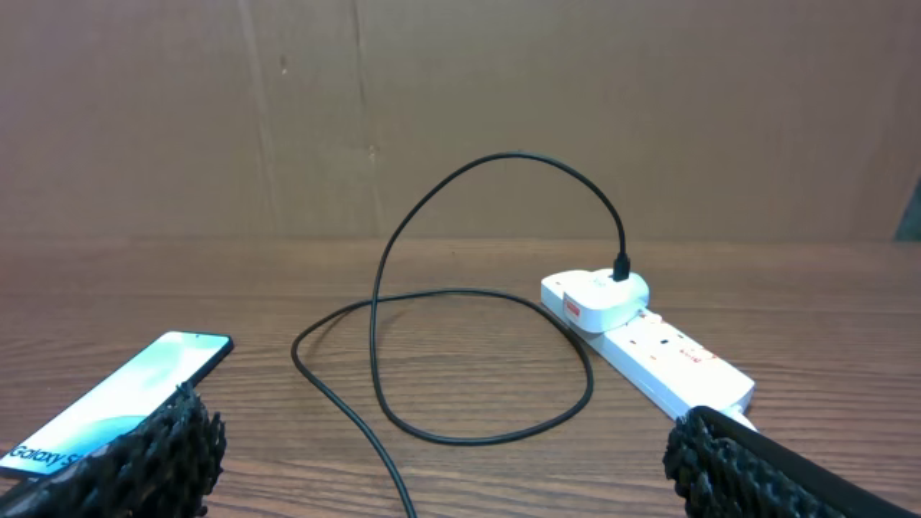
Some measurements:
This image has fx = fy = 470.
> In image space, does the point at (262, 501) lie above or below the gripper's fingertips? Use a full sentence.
The point at (262, 501) appears below the gripper's fingertips in the photo.
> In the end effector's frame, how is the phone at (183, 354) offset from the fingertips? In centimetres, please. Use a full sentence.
The gripper should go 24.2 centimetres to the left, 17.6 centimetres down and 26.2 centimetres forward.
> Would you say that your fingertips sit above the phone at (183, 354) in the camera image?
No.
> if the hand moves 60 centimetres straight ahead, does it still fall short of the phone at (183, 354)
no
